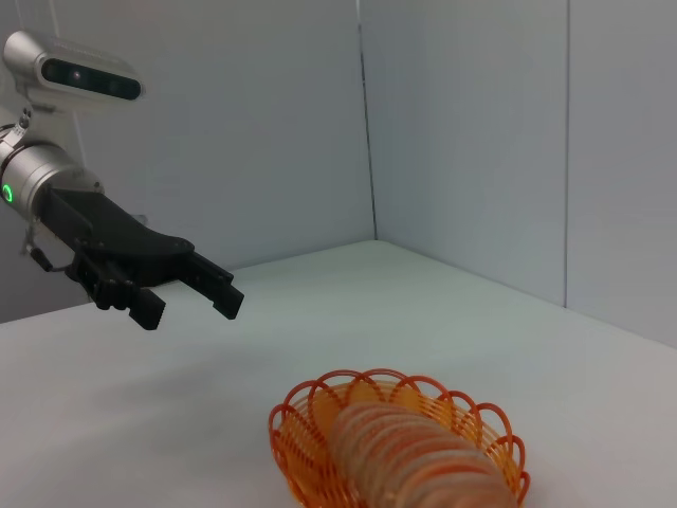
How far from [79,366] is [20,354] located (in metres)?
0.10

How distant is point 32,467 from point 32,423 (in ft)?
0.23

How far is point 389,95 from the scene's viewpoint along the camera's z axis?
88.0cm

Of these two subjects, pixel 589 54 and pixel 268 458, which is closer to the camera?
pixel 268 458

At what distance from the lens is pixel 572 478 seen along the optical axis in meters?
0.40

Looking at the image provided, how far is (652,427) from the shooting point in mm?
442

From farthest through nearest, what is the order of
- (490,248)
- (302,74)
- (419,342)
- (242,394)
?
(302,74)
(490,248)
(419,342)
(242,394)

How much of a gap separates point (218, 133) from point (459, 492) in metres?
0.67

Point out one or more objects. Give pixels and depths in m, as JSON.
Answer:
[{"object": "basket", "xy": [302, 418], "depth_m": 0.421}, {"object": "bread", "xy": [413, 456], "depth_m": 0.325}]

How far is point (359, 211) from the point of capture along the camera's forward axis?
98.4 centimetres

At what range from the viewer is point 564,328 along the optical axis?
2.005ft

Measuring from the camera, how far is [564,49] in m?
0.59

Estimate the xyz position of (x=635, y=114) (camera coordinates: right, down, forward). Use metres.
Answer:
(0.238, -0.116, 0.532)

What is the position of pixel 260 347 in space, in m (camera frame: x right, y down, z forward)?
(-0.084, 0.092, 0.637)

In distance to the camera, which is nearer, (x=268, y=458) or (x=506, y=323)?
(x=268, y=458)

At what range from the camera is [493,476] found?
0.31m

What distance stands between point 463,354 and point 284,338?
186mm

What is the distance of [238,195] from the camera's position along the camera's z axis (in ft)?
2.93
